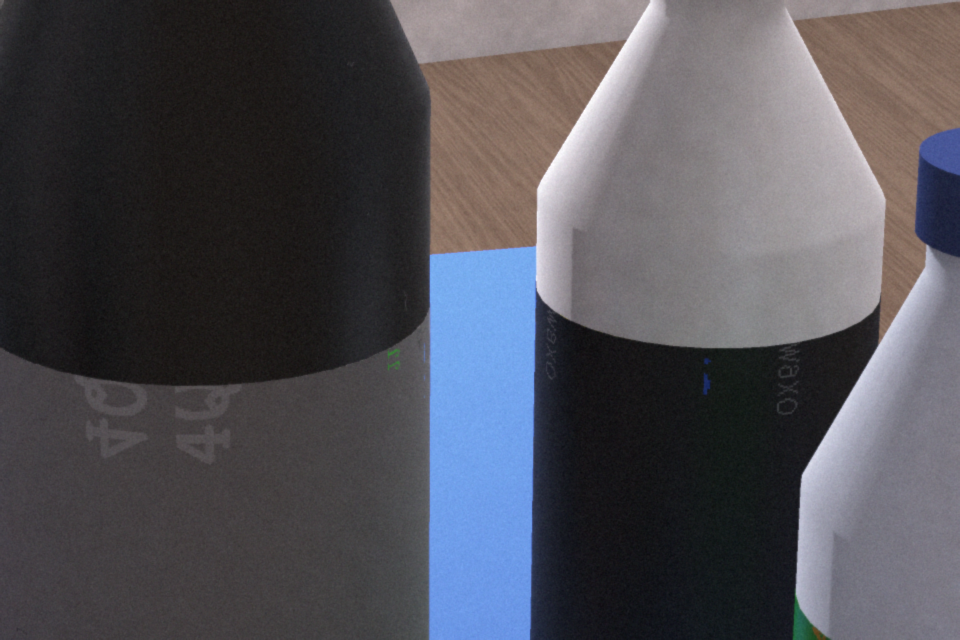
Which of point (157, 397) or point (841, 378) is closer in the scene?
point (157, 397)

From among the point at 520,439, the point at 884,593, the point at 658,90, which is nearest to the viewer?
the point at 884,593

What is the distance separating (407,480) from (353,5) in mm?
81

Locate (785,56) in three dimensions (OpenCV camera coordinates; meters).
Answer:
(0.058, -0.050, 0.650)

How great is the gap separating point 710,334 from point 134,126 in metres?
0.160

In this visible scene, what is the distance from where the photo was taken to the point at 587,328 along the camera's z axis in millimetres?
656

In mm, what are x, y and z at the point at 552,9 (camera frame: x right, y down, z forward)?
(83, -357, 3912)

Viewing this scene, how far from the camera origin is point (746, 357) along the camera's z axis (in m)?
0.648

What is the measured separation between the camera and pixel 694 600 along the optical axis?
0.665 m

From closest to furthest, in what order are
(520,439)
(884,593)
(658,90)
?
(884,593)
(658,90)
(520,439)

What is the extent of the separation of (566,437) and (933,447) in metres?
0.157

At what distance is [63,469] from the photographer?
545 mm

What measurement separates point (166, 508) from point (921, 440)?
0.120 metres

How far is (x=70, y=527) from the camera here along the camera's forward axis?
54.8 centimetres

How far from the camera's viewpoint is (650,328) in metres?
0.648

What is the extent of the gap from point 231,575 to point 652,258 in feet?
0.433

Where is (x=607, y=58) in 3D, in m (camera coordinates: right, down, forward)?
(0.146, -0.299, 3.892)

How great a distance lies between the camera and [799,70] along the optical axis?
2.139ft

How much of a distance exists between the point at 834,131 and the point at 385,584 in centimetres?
14.8

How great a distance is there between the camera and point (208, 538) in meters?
0.543

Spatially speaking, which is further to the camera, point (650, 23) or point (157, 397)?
point (650, 23)

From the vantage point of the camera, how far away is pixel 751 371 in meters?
0.649

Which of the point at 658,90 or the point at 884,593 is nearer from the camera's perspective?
the point at 884,593
